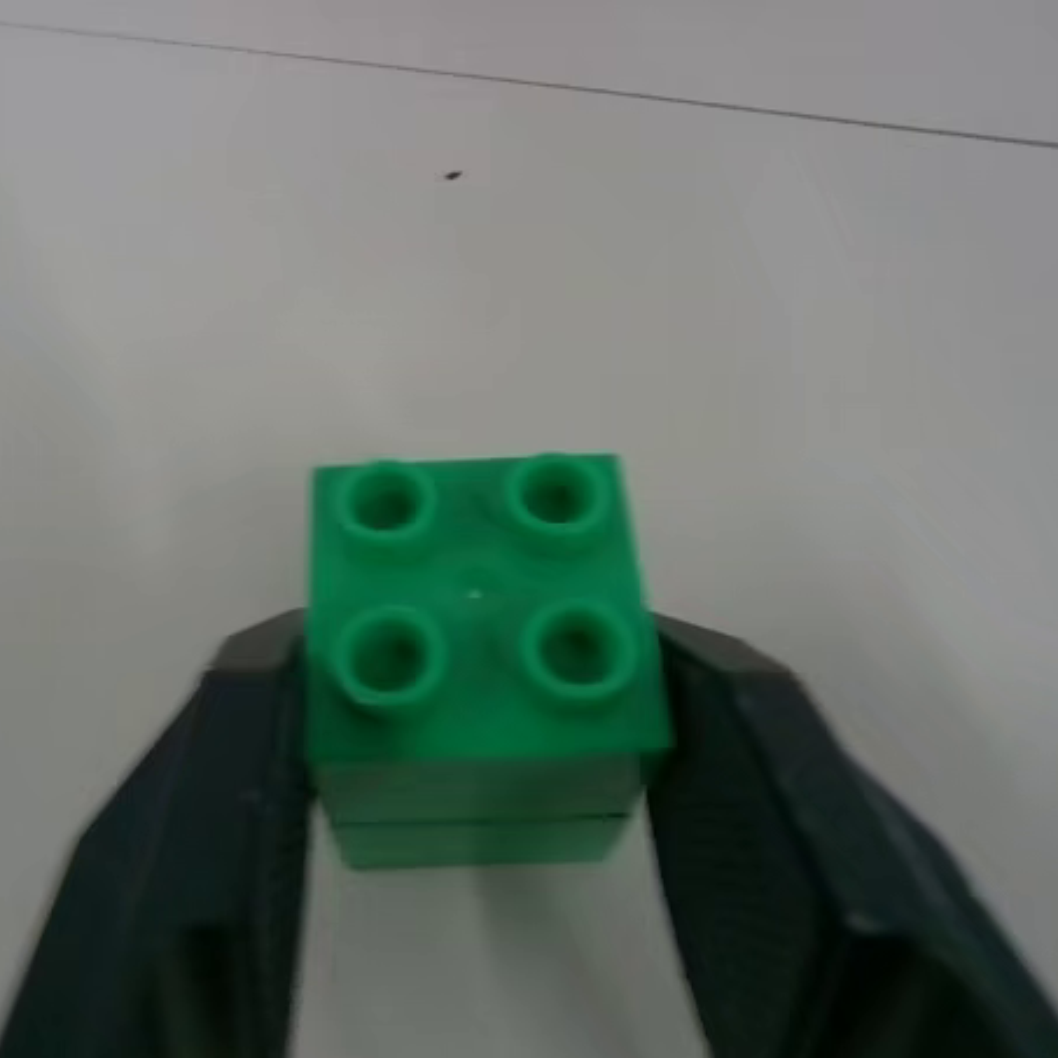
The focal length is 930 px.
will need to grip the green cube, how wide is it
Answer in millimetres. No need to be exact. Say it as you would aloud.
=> Thirty-two millimetres.
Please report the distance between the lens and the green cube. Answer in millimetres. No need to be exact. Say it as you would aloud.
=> Eighty-four millimetres.
